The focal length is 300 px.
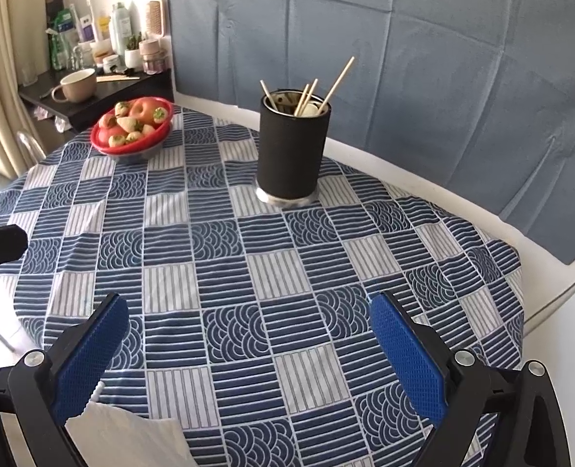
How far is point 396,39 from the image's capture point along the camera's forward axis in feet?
1.415

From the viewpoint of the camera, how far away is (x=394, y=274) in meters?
0.431

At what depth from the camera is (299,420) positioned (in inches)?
11.16

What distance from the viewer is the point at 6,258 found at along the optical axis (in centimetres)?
9.1

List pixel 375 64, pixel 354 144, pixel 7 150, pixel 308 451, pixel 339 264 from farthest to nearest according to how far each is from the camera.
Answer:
1. pixel 7 150
2. pixel 354 144
3. pixel 375 64
4. pixel 339 264
5. pixel 308 451

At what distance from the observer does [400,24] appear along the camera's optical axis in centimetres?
40.7

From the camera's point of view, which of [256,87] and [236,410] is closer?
[236,410]

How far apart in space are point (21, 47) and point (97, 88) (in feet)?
1.791

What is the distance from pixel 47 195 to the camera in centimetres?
44.6

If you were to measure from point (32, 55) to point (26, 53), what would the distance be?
3.1cm

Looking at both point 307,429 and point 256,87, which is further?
point 256,87

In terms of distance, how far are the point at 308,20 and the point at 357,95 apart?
0.592 feet

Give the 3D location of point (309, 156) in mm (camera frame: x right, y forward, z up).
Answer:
(34, 440, 115)

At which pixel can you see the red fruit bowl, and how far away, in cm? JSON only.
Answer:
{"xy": [131, 135], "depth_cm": 47.3}

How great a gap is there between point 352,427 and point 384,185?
433 mm

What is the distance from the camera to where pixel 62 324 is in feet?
0.985

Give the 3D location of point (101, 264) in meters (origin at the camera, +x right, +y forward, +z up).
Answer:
(-0.265, 0.374, -0.050)

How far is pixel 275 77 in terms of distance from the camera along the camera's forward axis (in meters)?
0.609
